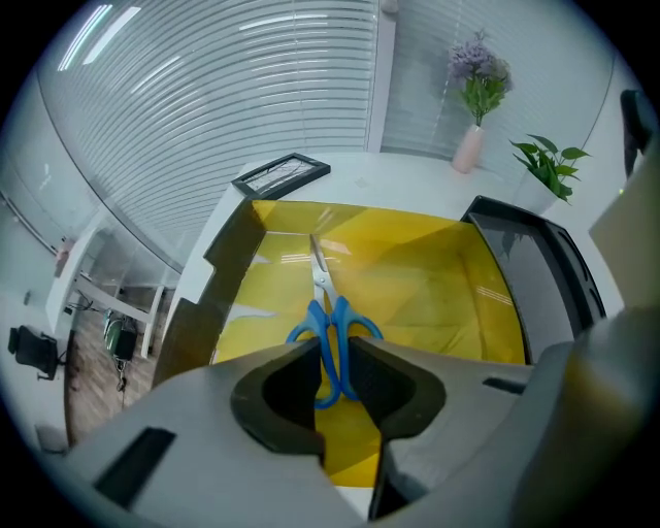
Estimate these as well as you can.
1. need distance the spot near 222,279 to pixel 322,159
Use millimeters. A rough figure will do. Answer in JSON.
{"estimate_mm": 328}
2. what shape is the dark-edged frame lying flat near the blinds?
rectangular
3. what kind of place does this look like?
an office with window blinds
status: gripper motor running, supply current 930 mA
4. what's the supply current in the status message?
the supply current is 930 mA.
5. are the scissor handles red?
no, the scissor handles are blue.
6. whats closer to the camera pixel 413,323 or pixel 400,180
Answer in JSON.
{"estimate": "pixel 413,323"}
